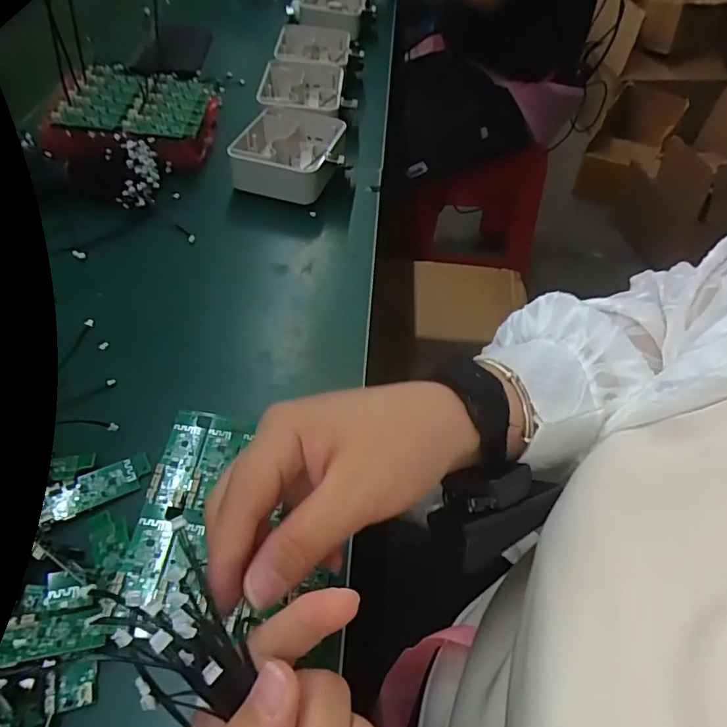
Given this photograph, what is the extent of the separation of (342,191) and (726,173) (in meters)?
1.35

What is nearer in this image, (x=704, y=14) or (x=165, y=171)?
(x=165, y=171)

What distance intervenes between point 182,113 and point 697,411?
573 millimetres

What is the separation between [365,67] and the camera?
0.77 meters

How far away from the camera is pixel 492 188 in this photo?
132.2cm

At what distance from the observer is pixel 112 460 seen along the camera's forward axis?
0.36m

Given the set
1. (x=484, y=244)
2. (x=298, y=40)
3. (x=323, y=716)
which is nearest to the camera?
(x=323, y=716)

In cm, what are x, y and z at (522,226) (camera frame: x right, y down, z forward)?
(45.7, -39.3, 150.8)

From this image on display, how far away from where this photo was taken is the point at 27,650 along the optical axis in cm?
26.9

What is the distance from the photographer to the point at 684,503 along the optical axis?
0.20 metres

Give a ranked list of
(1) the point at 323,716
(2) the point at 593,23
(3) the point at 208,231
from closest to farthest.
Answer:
(1) the point at 323,716
(3) the point at 208,231
(2) the point at 593,23

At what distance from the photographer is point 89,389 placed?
1.302 ft

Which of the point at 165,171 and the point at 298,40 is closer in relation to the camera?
the point at 165,171

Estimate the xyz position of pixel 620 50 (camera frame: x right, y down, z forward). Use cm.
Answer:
(91.0, -111.1, 186.5)

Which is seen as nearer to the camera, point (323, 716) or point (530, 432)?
point (323, 716)

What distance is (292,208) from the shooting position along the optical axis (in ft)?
1.84

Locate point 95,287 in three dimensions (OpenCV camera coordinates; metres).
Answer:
(-0.238, -0.067, 0.466)

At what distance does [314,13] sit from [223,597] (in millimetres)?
872

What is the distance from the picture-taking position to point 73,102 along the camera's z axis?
21.84 inches

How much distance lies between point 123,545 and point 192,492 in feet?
0.16

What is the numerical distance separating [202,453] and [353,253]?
0.27 m

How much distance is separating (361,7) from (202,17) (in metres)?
0.26

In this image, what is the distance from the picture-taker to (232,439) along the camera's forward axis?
371mm
